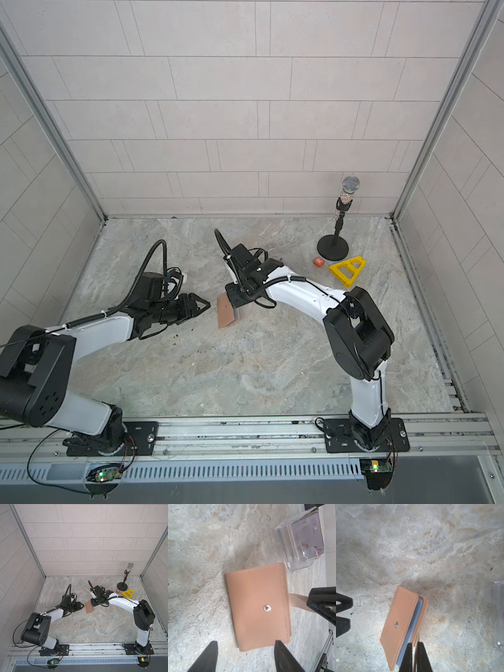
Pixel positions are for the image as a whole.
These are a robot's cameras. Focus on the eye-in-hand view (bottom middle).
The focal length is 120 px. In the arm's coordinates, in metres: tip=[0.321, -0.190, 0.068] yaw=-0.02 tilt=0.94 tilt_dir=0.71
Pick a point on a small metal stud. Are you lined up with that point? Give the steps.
Small metal stud: pixel (267, 608)
Where the gripper would land if it went straight down: (208, 629)
Gap right in the image ≈ 0.064 m
Gap up in the image ≈ 0.020 m
Image right, in the arm's axes = (cos(yaw), sin(yaw)) = (cos(-0.02), sin(-0.02)) = (1.000, -0.020)
Image up, in the arm's axes = (-sin(yaw), cos(yaw)) = (0.020, 1.000)
Move = gap right × image right + gap up × image up = 0.064 × (1.000, -0.020) + 0.020 × (0.020, 1.000) = (0.064, 0.019) m
New position = tip + move = (0.321, -0.190) + (0.064, 0.019) = (0.385, -0.171) m
Distance to move = √(0.064² + 0.019²) = 0.067 m
Lined up (within 0.02 m)? 0.067 ≥ 0.02, so no
